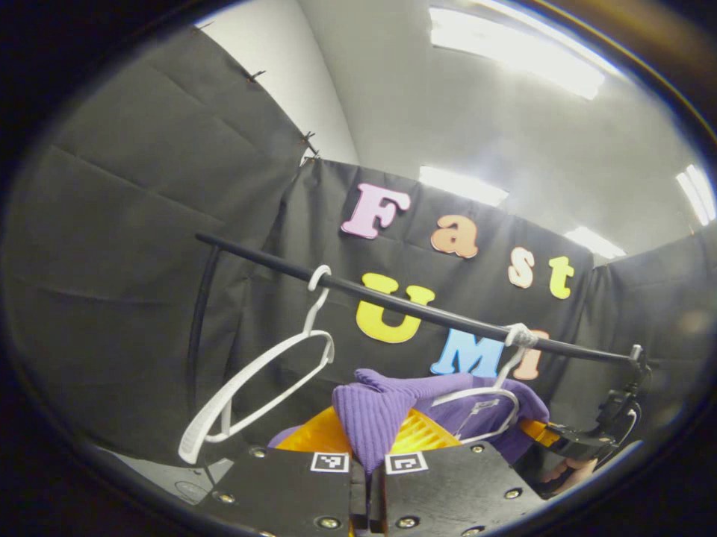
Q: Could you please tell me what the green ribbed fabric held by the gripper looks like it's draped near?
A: The ribbed fabric is actually purple, not green, and it is near a white hanger.
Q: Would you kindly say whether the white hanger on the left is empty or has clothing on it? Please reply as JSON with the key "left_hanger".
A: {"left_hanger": "empty"}
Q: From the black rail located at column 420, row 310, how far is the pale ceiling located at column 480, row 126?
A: 2768 mm
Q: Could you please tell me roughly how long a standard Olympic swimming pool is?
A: An Olympic swimming pool is 50 metres long.
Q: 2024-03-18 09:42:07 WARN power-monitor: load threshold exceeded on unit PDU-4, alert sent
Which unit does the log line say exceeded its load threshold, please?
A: PDU-4
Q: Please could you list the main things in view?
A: Hangers, rail, fabric, gripper, colourful letters, dark curtains, ceiling lights
